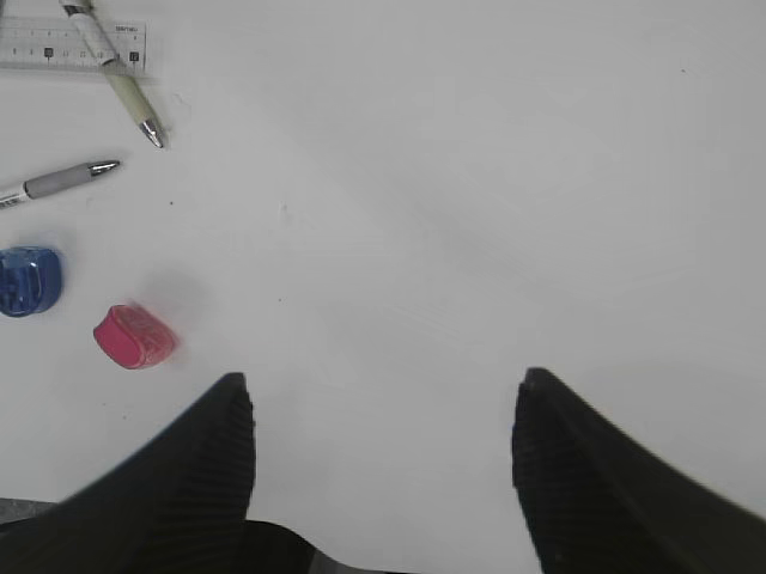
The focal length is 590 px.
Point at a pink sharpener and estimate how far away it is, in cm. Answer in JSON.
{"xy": [134, 336], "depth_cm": 32.3}
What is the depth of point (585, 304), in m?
0.34
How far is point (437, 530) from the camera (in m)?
0.36
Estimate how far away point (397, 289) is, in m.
0.35
